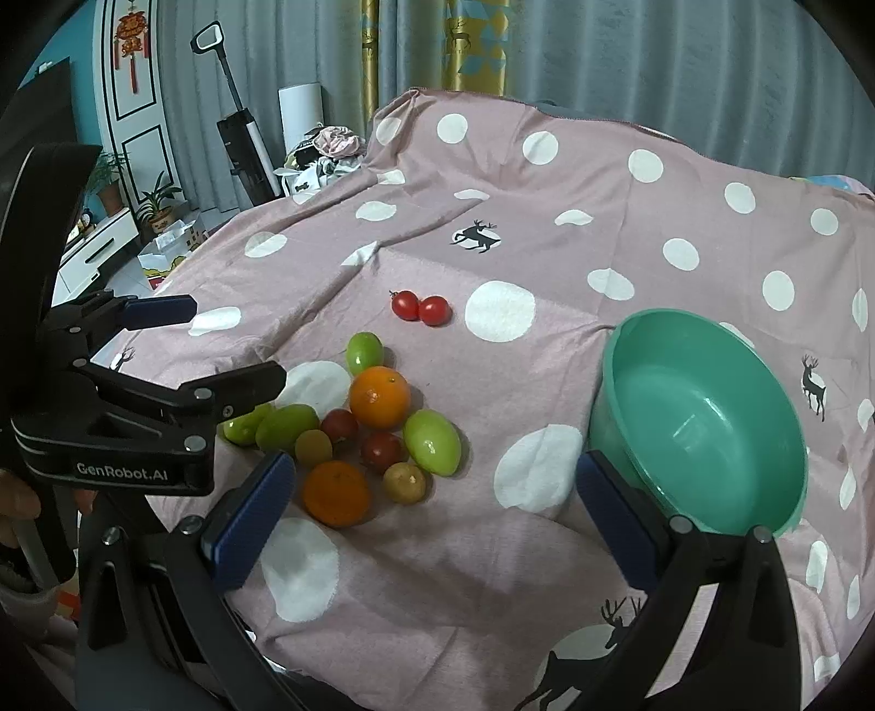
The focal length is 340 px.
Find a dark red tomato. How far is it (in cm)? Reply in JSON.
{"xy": [381, 448], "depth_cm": 21.7}
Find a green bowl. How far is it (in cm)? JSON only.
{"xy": [694, 420], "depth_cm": 24.4}
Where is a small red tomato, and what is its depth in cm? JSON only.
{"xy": [405, 304], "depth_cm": 33.1}
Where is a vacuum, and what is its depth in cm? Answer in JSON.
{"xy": [238, 129], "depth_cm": 93.8}
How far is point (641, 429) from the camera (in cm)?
24.2
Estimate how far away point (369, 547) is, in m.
0.17
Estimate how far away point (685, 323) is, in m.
0.24
